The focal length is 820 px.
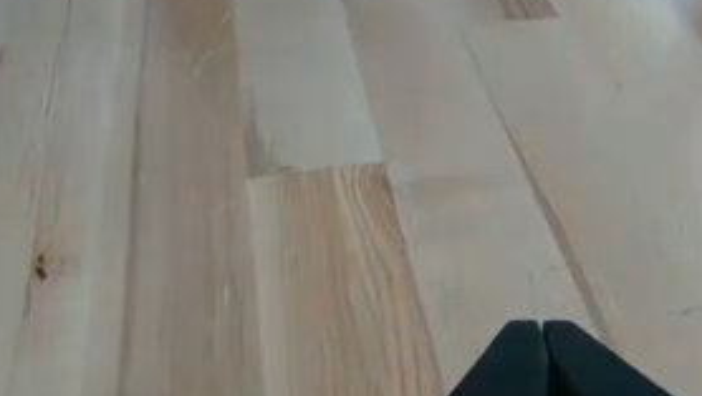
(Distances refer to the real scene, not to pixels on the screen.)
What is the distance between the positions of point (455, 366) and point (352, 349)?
27mm

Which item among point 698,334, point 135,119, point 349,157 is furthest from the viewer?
point 135,119

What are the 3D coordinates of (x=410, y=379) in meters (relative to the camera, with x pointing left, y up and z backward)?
(-0.015, -0.046, -0.205)

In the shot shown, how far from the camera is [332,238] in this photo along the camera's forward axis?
9.63 inches

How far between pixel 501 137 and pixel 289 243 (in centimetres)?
8.3

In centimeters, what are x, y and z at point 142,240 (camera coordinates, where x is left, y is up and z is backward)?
(5.9, -1.3, -24.9)

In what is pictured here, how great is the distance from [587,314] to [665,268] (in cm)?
3.1

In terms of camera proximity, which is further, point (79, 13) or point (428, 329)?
point (79, 13)

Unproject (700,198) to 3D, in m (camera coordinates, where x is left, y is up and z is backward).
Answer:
(-0.111, 0.000, -0.248)

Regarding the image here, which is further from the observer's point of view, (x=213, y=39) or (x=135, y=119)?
(x=213, y=39)

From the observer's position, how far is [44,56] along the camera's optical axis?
1.070 feet

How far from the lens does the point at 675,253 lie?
23.0cm

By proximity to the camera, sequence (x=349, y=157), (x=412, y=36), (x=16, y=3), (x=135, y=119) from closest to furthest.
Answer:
(x=349, y=157)
(x=135, y=119)
(x=412, y=36)
(x=16, y=3)

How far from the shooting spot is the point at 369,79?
0.30m

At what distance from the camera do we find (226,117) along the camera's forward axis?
29.2cm

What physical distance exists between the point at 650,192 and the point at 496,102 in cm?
6.7

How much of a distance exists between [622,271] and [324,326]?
86mm

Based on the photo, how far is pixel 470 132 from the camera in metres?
0.28

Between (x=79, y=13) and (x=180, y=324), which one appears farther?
(x=79, y=13)

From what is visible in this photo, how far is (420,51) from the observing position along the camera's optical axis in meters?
0.32

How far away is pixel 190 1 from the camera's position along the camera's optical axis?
354 mm

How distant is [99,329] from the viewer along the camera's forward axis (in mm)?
225

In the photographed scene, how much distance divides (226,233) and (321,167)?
1.55 inches
